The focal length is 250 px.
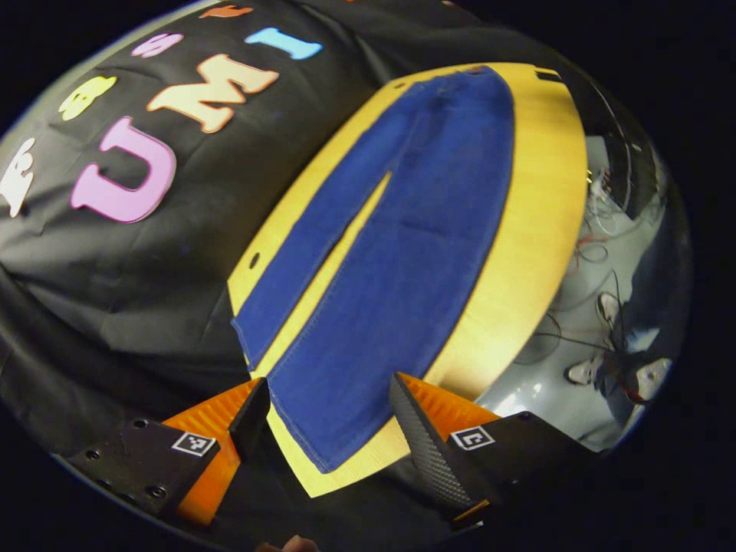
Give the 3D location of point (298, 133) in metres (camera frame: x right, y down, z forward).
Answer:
(-0.209, -0.550, 0.678)

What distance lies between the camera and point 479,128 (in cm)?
27.3

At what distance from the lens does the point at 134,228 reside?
1.527ft

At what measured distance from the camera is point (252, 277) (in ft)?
1.975

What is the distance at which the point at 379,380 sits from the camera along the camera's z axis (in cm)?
22.5

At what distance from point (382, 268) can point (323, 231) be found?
0.193m

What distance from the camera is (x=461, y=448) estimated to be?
2.50 inches

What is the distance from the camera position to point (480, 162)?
0.842 ft

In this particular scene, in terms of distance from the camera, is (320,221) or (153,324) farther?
(153,324)

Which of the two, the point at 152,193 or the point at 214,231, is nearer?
the point at 152,193

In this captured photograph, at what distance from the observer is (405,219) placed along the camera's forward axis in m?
0.310

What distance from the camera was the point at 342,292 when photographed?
0.330 m

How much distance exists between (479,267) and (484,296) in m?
0.032

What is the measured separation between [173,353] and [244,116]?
0.979m

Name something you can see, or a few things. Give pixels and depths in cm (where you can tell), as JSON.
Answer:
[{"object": "waist", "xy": [474, 77]}, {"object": "jeans", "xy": [402, 253], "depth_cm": 29.1}]

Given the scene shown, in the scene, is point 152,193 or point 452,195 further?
point 152,193

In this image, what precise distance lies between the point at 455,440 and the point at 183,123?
0.882m

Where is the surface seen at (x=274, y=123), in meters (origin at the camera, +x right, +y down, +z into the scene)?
(-0.274, -0.570, 0.608)
